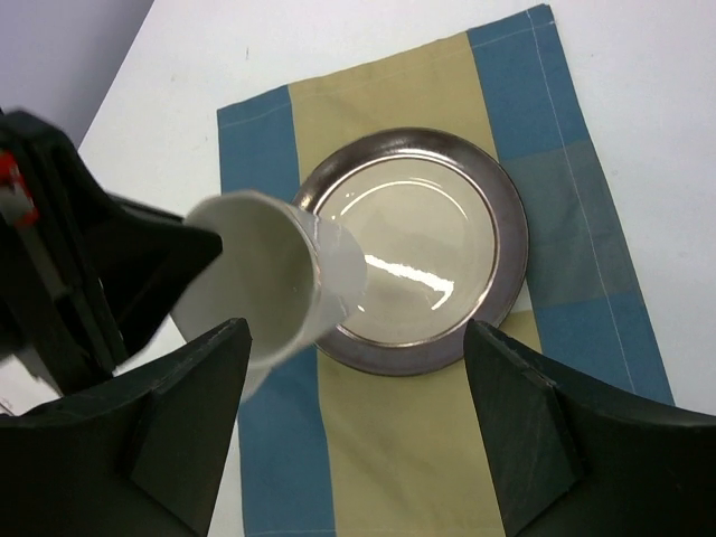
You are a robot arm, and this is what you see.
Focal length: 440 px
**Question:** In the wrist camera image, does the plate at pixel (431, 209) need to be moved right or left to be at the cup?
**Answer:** Left.

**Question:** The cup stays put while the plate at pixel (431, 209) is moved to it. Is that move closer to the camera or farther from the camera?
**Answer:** Closer.

